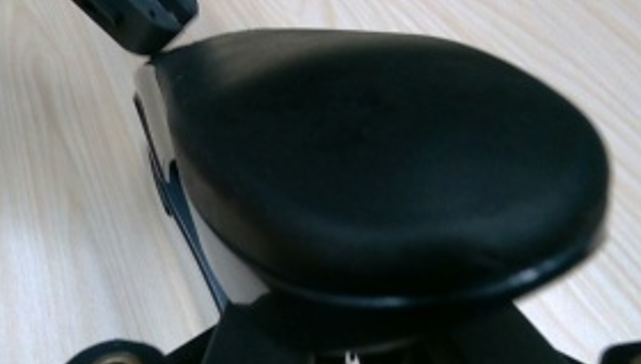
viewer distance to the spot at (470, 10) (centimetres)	33.4
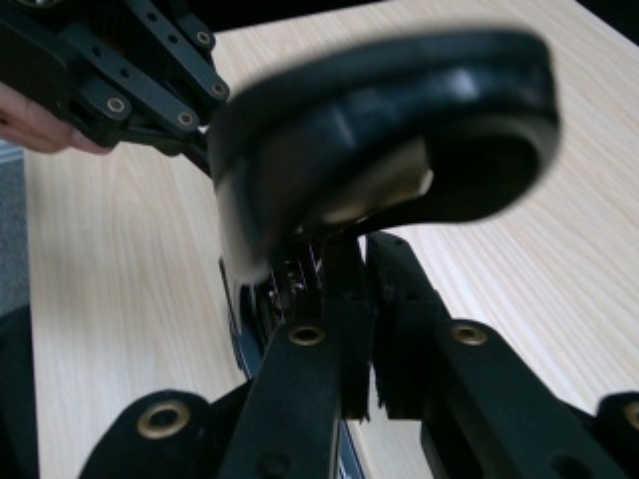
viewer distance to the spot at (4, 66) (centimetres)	14.2
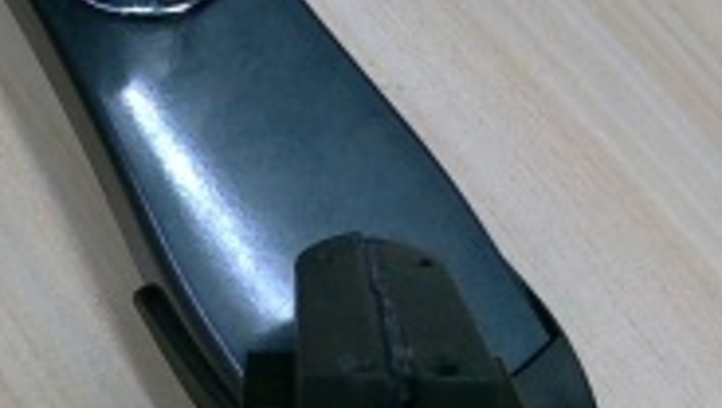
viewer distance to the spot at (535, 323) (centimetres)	12.3
